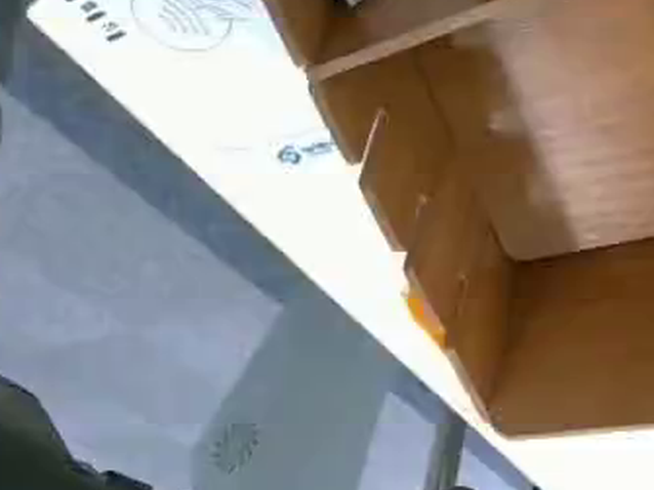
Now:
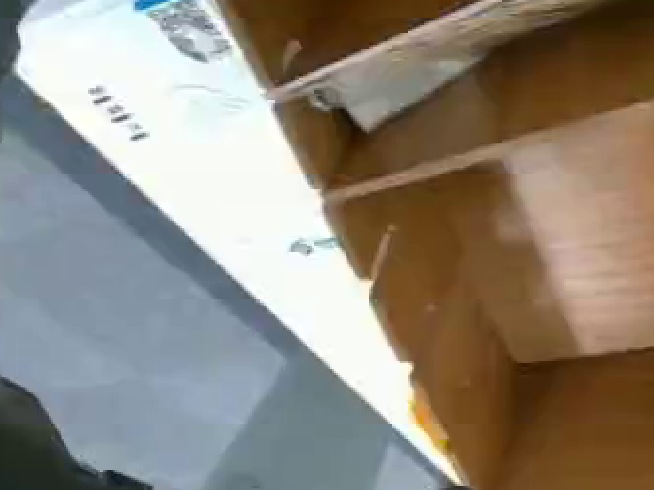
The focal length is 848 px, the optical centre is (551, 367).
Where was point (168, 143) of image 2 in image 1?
[147, 43]
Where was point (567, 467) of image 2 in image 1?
[568, 360]
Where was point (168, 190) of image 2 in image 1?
[149, 97]
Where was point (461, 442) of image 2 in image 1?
[459, 338]
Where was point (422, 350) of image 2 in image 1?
[416, 241]
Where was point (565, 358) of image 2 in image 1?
[563, 253]
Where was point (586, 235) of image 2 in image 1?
[582, 118]
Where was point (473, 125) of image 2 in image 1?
out of view
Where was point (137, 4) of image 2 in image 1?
out of view
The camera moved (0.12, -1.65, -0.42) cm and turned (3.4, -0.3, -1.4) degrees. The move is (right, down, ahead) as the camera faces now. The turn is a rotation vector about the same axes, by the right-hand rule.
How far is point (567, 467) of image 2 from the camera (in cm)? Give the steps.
In image 1: (568, 360)
Lens distortion: small
Without the rotation = (568, 360) rotated by (-3.4, 0.3, 1.4) degrees = (572, 411)
Disparity in y = 411 - 467 = -56 px
Pixels from centre = 411 - 367 = 44 px
Depth = (focal length * move down - pixels from centre * move ahead) / disparity = (848 * (-1.65) - 44 * (-0.42)) / (-56) = (-1399.2 - (-18.48)) / (-56) = -1380.72 / (-56) = 24.7 cm
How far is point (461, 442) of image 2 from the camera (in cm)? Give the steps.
In image 1: (459, 338)
Lens distortion: small
Without the rotation = (459, 338) rotated by (-3.4, 0.3, 1.4) degrees = (464, 386)
Disparity in y = 386 - 442 = -56 px
Pixels from centre = 386 - 367 = 19 px
Depth = (focal length * move down - pixels from centre * move ahead) / disparity = (848 * (-1.65) - 19 * (-0.42)) / (-56) = (-1399.2 - (-7.98)) / (-56) = -1391.22 / (-56) = 24.8 cm
